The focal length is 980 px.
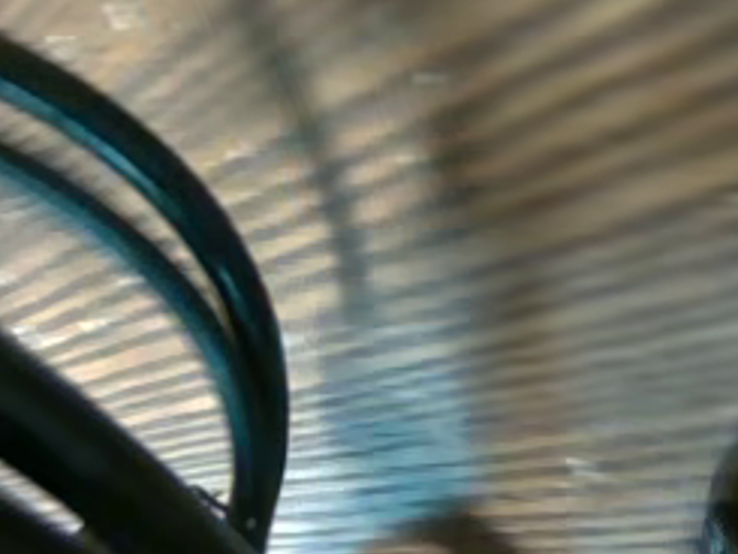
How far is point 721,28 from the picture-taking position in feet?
0.225

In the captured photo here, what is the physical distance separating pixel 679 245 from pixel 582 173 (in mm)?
10

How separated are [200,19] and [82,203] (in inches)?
1.48

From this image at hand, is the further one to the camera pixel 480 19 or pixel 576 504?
pixel 576 504

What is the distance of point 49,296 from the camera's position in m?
0.147

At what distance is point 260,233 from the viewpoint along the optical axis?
0.111 m

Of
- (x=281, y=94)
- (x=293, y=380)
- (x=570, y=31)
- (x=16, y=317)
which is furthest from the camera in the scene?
(x=16, y=317)

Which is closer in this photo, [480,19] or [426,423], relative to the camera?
[480,19]

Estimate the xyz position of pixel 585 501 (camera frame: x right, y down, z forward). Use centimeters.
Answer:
(2.3, 2.4, 10.5)

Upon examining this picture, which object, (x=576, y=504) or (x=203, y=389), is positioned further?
(x=203, y=389)

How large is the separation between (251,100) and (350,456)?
0.048 m

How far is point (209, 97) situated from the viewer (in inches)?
4.11

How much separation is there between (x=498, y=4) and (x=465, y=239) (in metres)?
0.025

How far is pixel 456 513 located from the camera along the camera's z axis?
11.9 cm

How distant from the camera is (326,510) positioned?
0.442 feet

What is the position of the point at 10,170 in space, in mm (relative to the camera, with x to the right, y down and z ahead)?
(-47, -14, 132)

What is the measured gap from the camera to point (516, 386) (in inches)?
3.99

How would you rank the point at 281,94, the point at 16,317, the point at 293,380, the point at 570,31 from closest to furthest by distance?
the point at 570,31
the point at 281,94
the point at 293,380
the point at 16,317

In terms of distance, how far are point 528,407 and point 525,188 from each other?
0.026 meters

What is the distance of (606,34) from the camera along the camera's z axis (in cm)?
7.4

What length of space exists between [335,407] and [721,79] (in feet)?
0.216

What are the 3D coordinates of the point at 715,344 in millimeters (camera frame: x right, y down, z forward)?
(31, 6, 84)

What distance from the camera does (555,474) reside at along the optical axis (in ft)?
0.345
